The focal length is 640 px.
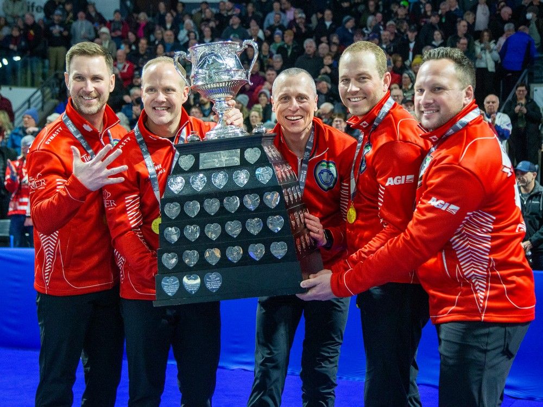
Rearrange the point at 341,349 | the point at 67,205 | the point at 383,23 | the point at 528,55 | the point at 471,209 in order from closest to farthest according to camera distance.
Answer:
the point at 471,209, the point at 67,205, the point at 341,349, the point at 528,55, the point at 383,23

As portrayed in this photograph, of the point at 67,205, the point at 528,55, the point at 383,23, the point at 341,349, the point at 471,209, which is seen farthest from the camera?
the point at 383,23

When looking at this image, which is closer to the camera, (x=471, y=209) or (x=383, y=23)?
(x=471, y=209)

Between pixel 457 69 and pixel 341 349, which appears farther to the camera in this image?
pixel 341 349

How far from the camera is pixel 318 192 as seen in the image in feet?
11.1

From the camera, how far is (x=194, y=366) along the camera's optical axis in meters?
3.17

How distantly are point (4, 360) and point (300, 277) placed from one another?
12.2 feet

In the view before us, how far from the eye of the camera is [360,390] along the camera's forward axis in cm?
475

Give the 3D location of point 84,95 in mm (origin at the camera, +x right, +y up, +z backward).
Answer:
(-969, 560, -3342)

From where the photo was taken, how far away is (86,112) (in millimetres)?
3340

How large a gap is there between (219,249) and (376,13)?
425 inches

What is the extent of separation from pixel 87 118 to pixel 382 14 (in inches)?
409

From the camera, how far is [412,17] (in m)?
12.5

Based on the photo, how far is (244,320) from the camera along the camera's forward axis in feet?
17.1

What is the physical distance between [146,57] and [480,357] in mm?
11882

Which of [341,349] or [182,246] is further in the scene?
[341,349]

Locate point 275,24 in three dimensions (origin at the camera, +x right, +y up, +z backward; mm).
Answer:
(73, 3681, -13234)

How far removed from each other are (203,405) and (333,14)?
1136 cm

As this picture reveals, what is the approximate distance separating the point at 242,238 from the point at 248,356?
261cm

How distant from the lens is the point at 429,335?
466 centimetres

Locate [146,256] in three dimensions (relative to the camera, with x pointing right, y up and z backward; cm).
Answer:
(-59, -25, -304)

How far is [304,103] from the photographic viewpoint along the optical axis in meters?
3.37

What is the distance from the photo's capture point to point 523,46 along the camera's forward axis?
422 inches
